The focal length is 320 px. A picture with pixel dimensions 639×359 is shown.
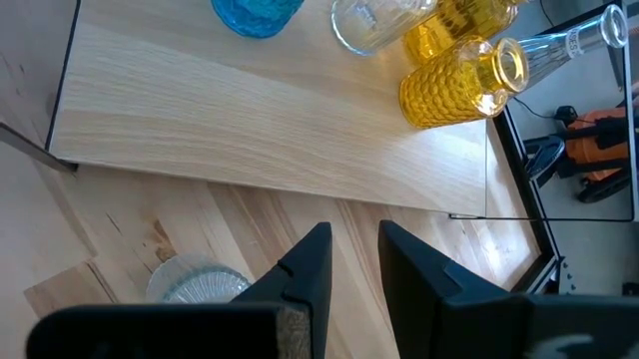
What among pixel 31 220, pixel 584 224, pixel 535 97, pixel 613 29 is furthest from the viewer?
pixel 584 224

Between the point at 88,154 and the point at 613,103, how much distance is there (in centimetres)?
375.3

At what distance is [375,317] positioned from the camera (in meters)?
0.342

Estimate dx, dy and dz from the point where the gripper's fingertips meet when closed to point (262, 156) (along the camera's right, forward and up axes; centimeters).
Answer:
(-5.9, 13.9, 3.7)

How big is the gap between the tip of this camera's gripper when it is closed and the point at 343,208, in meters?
0.227

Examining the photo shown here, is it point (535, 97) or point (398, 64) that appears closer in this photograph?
point (398, 64)

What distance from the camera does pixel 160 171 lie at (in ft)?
0.696

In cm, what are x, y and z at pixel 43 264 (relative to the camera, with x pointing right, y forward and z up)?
(-18.6, 21.2, -5.6)

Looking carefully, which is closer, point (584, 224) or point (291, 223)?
point (291, 223)

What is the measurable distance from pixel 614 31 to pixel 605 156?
227.3cm

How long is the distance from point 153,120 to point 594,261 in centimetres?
309.4

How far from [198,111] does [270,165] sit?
64mm

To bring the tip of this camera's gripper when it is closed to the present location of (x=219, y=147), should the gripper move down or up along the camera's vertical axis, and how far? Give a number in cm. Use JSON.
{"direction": "up", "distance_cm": 4.2}

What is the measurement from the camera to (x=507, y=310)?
4.2cm

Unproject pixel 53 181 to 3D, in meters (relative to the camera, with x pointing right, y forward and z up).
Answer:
(-0.186, 0.219, -0.001)

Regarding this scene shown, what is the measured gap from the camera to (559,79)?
2.348 meters

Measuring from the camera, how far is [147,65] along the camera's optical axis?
21.4 cm

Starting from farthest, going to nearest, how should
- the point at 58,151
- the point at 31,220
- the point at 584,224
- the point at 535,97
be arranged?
the point at 584,224
the point at 535,97
the point at 31,220
the point at 58,151

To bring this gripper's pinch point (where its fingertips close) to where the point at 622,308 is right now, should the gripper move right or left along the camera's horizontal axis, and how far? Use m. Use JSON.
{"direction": "right", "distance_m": 0.022}

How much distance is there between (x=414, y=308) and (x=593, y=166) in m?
2.585

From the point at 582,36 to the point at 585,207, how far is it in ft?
8.907

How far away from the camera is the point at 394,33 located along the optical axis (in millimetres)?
268

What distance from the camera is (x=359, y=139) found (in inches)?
11.70

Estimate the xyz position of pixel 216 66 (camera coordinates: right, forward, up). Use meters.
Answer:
(-0.081, 0.237, 0.083)

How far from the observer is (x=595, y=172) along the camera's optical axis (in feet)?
6.722

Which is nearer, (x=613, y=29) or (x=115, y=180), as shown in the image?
(x=115, y=180)

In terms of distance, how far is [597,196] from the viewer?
2.268 meters
